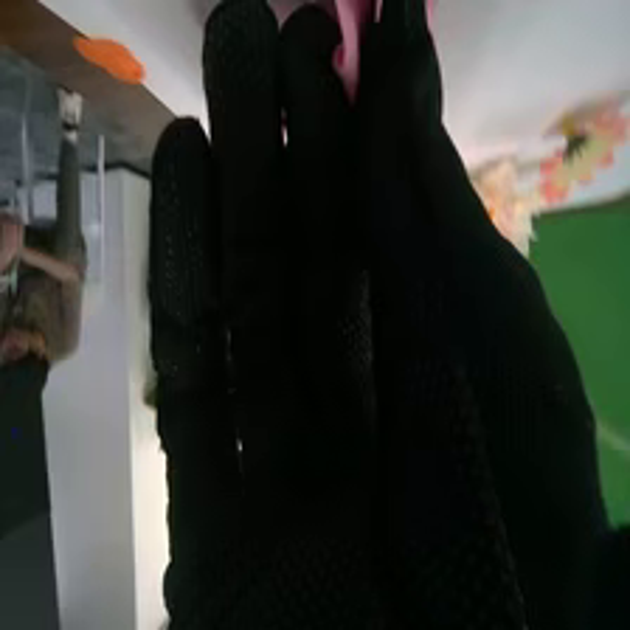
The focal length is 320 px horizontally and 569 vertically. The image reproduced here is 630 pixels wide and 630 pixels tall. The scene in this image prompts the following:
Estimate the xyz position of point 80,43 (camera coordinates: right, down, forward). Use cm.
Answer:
(-7.3, -4.7, 9.7)

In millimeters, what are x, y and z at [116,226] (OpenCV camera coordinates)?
(-1595, -385, 2499)

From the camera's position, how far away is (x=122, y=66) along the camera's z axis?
10.6cm

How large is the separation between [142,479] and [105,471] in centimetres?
27.0

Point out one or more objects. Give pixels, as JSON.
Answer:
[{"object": "pink flower", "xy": [347, 52]}]

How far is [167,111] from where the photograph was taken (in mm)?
129

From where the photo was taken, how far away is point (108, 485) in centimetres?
251.8

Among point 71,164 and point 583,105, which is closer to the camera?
point 583,105

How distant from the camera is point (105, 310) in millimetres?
2508

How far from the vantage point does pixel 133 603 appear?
2.51 meters

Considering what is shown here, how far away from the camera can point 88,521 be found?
2542mm

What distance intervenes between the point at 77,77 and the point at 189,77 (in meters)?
0.04

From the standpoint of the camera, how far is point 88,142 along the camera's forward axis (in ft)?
7.41

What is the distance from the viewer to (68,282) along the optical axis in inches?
77.16

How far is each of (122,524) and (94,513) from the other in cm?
24.6

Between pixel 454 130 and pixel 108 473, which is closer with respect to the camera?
pixel 454 130

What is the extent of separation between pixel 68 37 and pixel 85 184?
2890 mm
